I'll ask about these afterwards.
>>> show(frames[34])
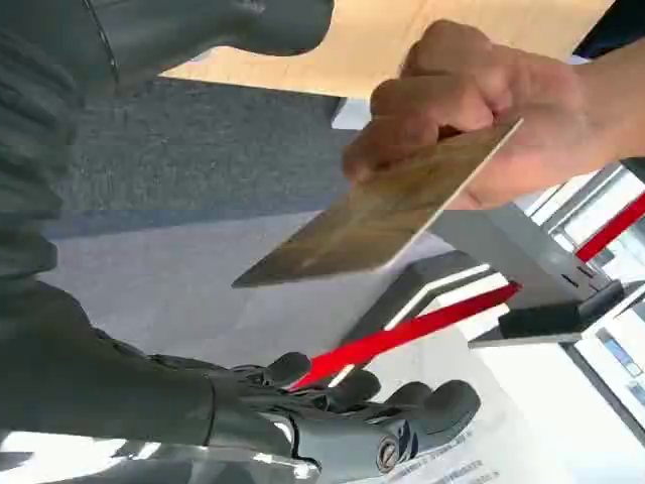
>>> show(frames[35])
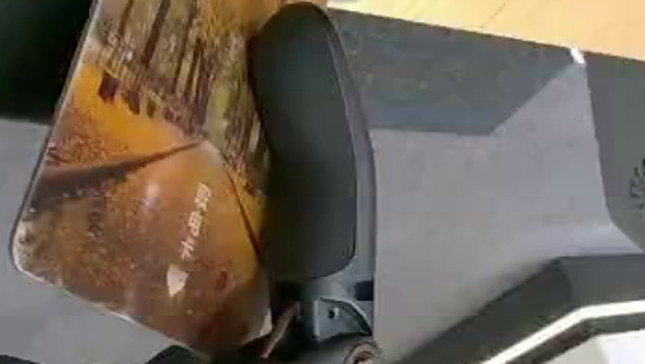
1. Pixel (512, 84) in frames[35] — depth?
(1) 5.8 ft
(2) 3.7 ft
(1)
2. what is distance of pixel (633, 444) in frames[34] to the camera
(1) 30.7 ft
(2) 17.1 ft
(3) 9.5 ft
(3)
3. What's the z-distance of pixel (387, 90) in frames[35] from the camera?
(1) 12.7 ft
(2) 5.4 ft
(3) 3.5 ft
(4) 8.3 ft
(2)
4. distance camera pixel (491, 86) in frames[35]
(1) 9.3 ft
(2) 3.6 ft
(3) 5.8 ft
(3)
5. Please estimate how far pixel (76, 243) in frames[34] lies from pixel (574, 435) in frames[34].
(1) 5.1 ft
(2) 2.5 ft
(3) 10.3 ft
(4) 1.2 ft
(3)
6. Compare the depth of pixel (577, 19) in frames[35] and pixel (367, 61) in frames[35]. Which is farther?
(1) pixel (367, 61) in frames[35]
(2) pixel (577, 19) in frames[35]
(1)
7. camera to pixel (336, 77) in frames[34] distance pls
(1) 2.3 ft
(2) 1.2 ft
(2)
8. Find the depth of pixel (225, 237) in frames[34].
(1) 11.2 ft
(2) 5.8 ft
(2)
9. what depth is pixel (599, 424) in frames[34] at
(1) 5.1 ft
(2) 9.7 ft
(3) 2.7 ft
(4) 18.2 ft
(2)
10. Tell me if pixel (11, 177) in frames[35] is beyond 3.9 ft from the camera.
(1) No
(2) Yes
(2)
